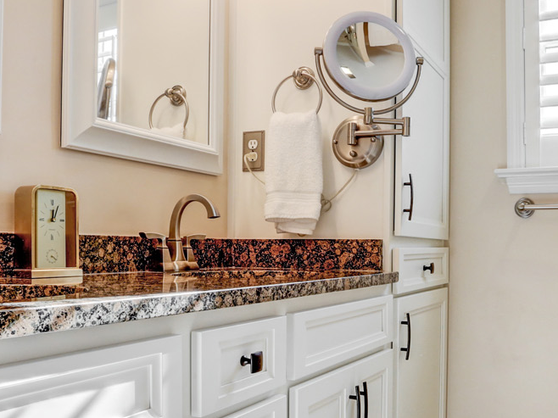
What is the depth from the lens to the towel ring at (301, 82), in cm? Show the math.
Edge pixels: (271, 96), (322, 96)
Real size parallel to the image plane ≈ 15.5 cm
Size in pixels = 322 − 271 = 51 px
Focal length ≈ 650 px
Depth = focal length × real size / size in pixels = 650 × 15.5 / 51 = 197.5 cm
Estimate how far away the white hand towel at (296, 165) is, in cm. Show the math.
Edge pixels: (295, 112), (292, 234)
Real size parallel to the image plane ≈ 35.8 cm
Size in pixels = √((295 − 292)² + (234 − 112)²) = 122 px
Depth = focal length × real size / size in pixels = 650 × 35.8 / 122 = 190.7 cm
